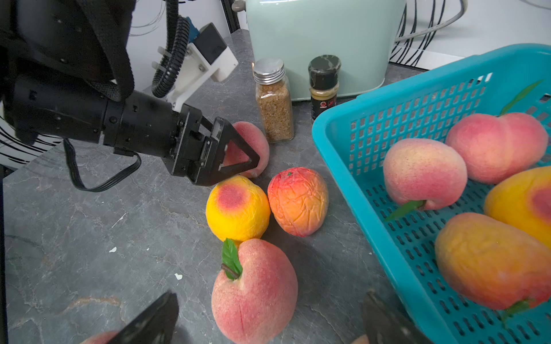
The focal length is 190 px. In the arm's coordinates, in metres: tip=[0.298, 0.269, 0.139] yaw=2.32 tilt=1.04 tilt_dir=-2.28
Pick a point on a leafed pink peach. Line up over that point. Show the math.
Leafed pink peach: pixel (254, 291)
Going straight down, the gripper lands at: (288, 289)
Error right in the picture ≈ -0.027 m
Error up in the picture ≈ -0.002 m
Picture right, in the arm's axes = (cos(yaw), sin(yaw)) = (cos(2.32), sin(2.32)) = (-0.681, 0.732)
Picture up, in the arm's axes = (-sin(yaw), cos(yaw)) = (-0.732, -0.681)
Move = error right × picture right + error up × picture up = -0.027 × (-0.681, 0.732) + (-0.002) × (-0.732, -0.681) = (0.020, -0.018) m
Target = tip + move = (0.298, 0.269) + (0.020, -0.018) = (0.318, 0.251) m
Distance to move = √(0.020² + (-0.018)²) = 0.027 m
Already lined up (within 0.02 m)? 0.027 ≥ 0.02, so no
